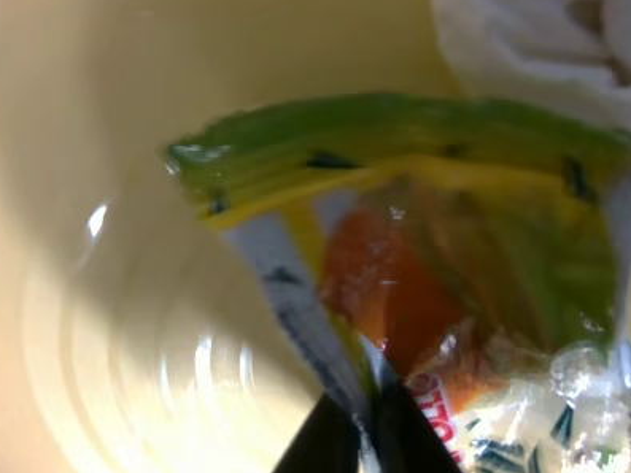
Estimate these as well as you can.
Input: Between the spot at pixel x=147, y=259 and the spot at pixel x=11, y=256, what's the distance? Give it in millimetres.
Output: ~19 millimetres
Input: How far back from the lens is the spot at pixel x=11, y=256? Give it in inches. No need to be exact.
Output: ~3 inches
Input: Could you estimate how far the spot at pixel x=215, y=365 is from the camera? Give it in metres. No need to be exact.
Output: ~0.10 metres
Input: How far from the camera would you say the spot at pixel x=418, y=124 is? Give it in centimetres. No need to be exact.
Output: ~8 centimetres
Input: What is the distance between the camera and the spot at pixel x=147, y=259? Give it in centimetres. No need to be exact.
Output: ~9 centimetres
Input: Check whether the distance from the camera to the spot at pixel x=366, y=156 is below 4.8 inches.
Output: yes
